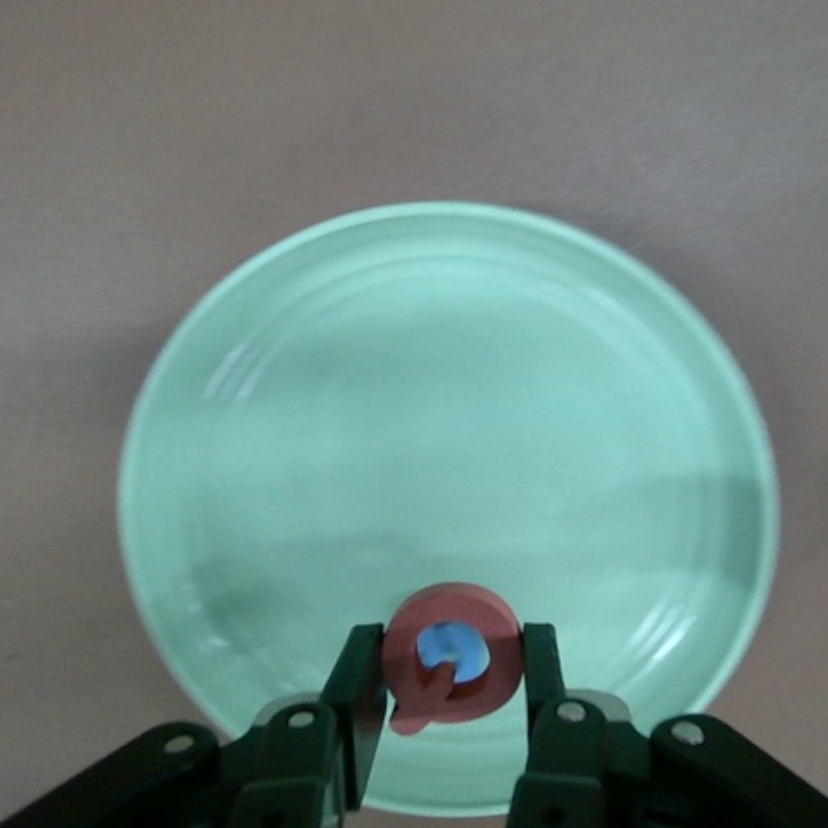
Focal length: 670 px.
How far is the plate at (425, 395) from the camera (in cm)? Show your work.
Physical span ≈ 19.2 cm
Edges: (121, 470), (771, 465)
Span in pixels = sqrt((771 - 121)^2 + (470 - 465)^2) = 650 px
Distance from the camera = focal length * physical span / span in pixels = 670 * 19.2 / 650 = 19.8 cm
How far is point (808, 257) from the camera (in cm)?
20.6
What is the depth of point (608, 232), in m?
0.21
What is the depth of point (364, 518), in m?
0.23
